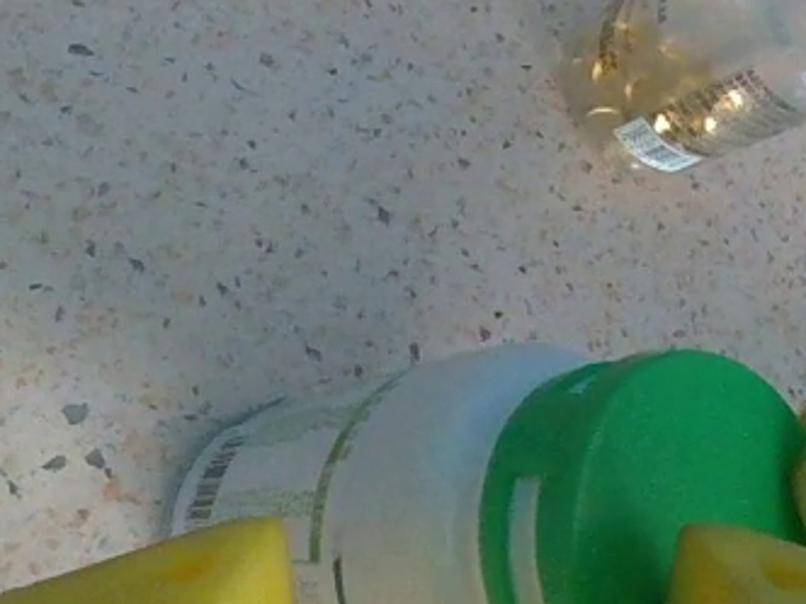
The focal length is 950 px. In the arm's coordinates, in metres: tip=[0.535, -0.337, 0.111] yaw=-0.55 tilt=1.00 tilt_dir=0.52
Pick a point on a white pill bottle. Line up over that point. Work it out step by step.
White pill bottle: at (394, 556)
Going straight down, the gripper lands at: (288, 573)
Gap right in the picture ≈ 0.006 m
Gap up in the picture ≈ 0.002 m
Picture right, in the arm's axes = (cos(yaw), sin(yaw)) = (cos(-0.55), sin(-0.55)) = (0.853, -0.523)
Picture up, in the arm's axes = (-sin(yaw), cos(yaw)) = (0.523, 0.853)
Move = gap right · picture right + gap up · picture up = 0.006 · (0.853, -0.523) + 0.002 · (0.523, 0.853) = (0.006, -0.001) m
Goal = tip + move = (0.535, -0.337) + (0.006, -0.001) = (0.541, -0.338) m
Length of the move = √(0.006² + (-0.001)²) = 0.006 m
Already lined up (within 0.02 m)? 0.006 < 0.02, so yes
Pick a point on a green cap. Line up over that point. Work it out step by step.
Green cap: at (663, 498)
Going straight down, the gripper lands at: (288, 573)
Gap right in the picture ≈ 0.019 m
Gap up in the picture ≈ 0.008 m
Picture right, in the arm's axes = (cos(yaw), sin(yaw)) = (cos(-0.55), sin(-0.55)) = (0.853, -0.523)
Picture up, in the arm's axes = (-sin(yaw), cos(yaw)) = (0.523, 0.853)
Move = gap right · picture right + gap up · picture up = 0.019 · (0.853, -0.523) + 0.008 · (0.523, 0.853) = (0.020, -0.003) m
Goal = tip + move = (0.535, -0.337) + (0.020, -0.003) = (0.555, -0.340) m
Length of the move = √(0.020² + (-0.003)²) = 0.02022 m
Already lined up (within 0.02 m)? 0.02022 ≥ 0.02, so no
